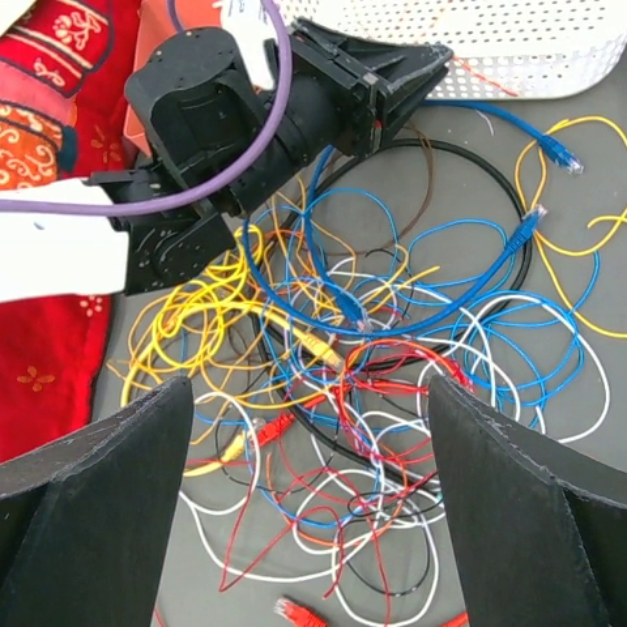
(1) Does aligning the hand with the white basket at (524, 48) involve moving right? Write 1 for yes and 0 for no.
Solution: 1
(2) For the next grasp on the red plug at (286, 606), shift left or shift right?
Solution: Left
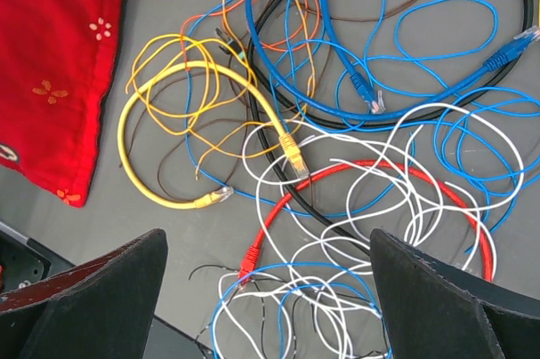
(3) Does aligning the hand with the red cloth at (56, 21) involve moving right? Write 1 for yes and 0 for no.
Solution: 0
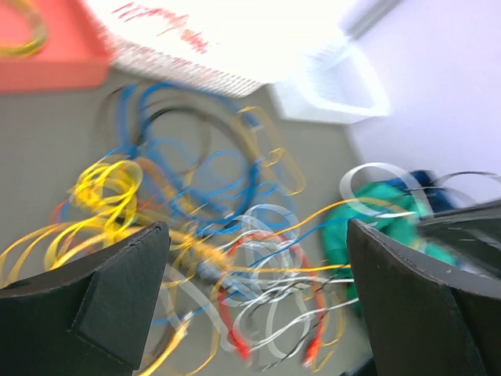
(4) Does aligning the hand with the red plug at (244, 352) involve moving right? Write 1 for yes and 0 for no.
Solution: 0
